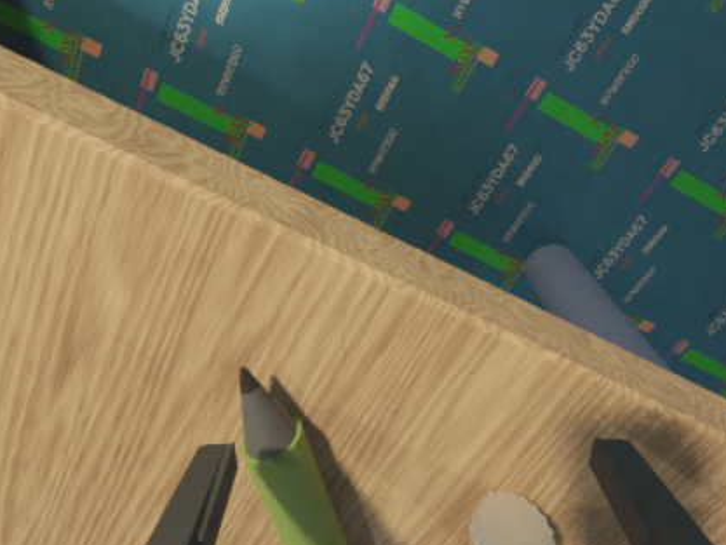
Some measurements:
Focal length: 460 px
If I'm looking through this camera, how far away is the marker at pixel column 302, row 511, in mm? approximately 140 mm
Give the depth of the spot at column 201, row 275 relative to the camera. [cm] approximately 12.2 cm
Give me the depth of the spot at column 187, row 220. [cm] approximately 11.4 cm
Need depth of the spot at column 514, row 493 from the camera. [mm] approximately 158 mm
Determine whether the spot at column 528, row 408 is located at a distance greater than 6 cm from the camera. yes
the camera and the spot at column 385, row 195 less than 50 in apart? yes
